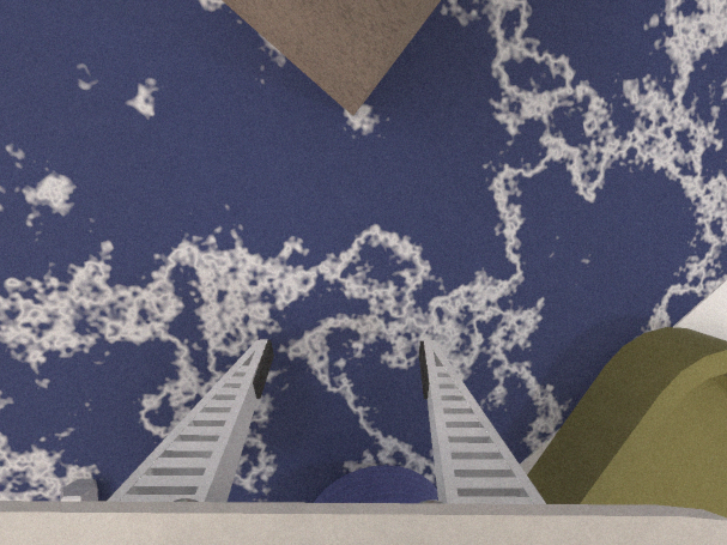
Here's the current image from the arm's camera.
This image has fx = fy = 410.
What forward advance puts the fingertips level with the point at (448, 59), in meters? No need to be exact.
0.05 meters
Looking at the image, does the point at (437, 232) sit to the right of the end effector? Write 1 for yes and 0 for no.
1
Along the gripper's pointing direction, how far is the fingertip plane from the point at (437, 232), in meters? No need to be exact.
0.03 meters
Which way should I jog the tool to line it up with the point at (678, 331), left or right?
right
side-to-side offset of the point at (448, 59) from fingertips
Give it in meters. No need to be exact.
right 0.03 meters
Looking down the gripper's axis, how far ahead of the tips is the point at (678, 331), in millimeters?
23 millimeters
